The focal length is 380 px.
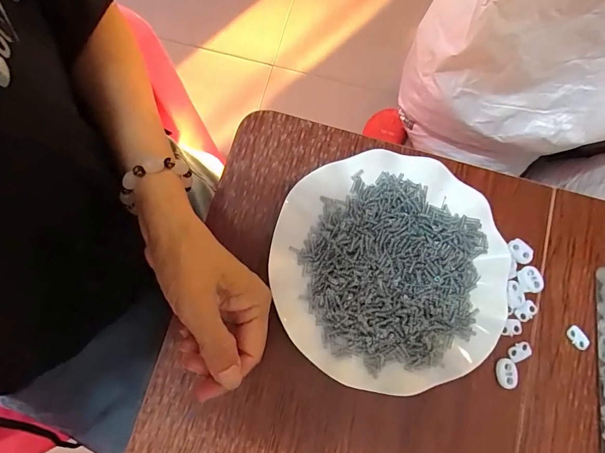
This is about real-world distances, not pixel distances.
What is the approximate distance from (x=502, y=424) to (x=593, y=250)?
170mm

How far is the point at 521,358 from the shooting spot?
31.2cm

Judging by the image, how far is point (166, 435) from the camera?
0.969ft

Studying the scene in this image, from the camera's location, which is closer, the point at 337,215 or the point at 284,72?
the point at 337,215

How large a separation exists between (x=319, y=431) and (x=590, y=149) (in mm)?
777

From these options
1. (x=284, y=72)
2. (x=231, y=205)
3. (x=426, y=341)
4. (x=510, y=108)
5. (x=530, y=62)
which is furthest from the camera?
(x=284, y=72)

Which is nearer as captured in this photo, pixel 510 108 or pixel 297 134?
pixel 297 134

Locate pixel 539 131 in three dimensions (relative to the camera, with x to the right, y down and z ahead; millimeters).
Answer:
(381, -152, 617)

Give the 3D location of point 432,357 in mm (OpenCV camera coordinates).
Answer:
(99, 99, 293)

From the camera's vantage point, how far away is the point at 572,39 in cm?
53.6

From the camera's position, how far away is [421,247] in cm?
31.1

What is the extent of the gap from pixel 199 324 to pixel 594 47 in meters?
0.643

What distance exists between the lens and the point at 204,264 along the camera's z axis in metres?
0.248

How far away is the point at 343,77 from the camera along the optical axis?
0.960m

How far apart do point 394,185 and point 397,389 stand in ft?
0.521

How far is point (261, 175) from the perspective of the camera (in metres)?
0.343

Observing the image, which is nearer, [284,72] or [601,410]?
[601,410]

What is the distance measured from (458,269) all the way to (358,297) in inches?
3.31

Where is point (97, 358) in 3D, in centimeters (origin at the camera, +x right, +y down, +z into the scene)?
(-23.5, 15.1, 44.1)

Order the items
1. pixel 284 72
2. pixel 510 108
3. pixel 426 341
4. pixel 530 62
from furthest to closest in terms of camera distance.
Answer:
pixel 284 72, pixel 510 108, pixel 530 62, pixel 426 341

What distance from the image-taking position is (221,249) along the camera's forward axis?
0.265 meters

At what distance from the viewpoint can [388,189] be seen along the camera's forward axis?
1.049ft

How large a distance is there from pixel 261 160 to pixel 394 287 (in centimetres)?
15.8
